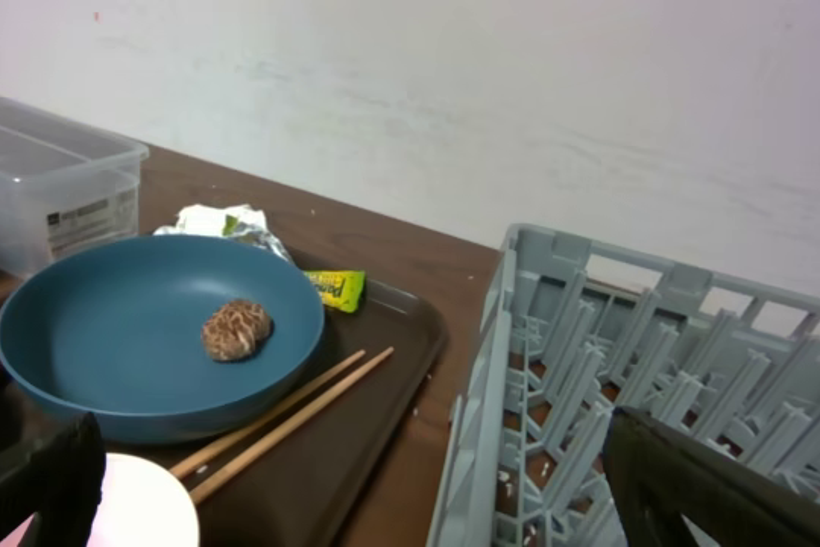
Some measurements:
> how far from the dark-blue plate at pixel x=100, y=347 are the gripper tips right now
311 mm
> Along the hand's up/down axis, how far is the tray at pixel x=283, y=506 from the gripper's pointing line?
Down by 156 mm
> In image terms, is the tray at pixel x=283, y=506 left of the end effector?
Yes
> What's the distance between the gripper's fingertips and the yellow-green wrapper?
364 mm
> Quick check: fingertips to the tray at pixel x=283, y=506, along the approach axis, how far?
118 mm
